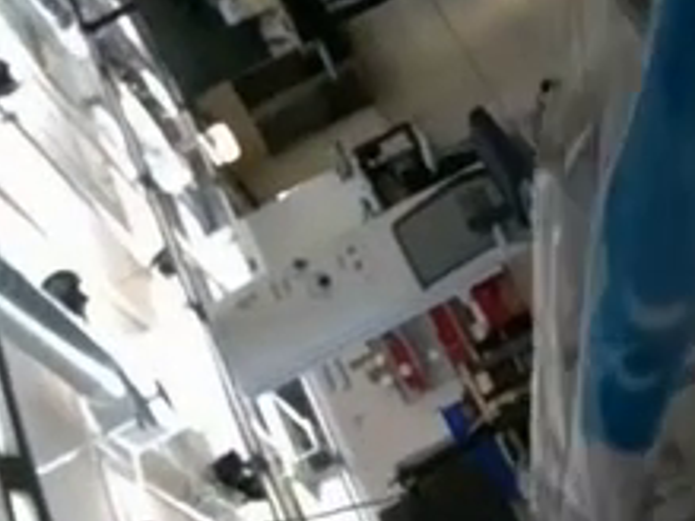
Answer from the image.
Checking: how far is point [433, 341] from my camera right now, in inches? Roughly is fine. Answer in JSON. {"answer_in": 204}
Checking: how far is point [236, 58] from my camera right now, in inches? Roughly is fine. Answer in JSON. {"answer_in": 180}
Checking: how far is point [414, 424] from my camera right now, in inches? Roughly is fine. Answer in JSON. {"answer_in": 202}
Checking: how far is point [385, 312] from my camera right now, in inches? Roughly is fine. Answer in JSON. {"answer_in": 197}
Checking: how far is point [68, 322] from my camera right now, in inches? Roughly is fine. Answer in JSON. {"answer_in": 181}
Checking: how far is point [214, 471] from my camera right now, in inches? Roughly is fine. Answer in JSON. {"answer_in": 193}
